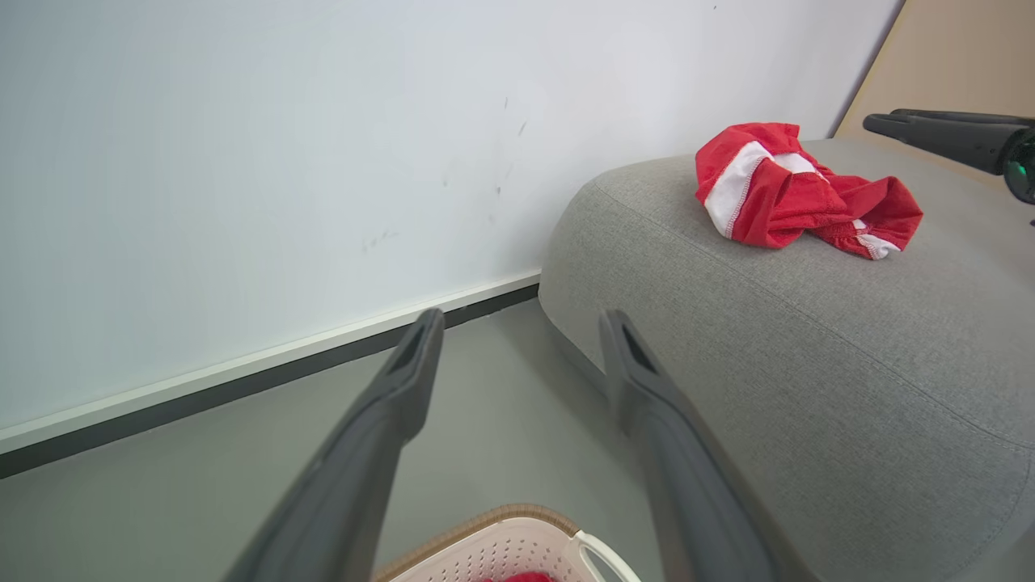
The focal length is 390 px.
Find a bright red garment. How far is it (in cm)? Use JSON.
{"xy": [774, 195], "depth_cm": 36.2}
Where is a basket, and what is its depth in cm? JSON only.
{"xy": [519, 538], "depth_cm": 37.1}
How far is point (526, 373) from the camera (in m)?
0.658
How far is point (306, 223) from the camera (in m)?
0.463
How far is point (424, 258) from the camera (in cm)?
59.6
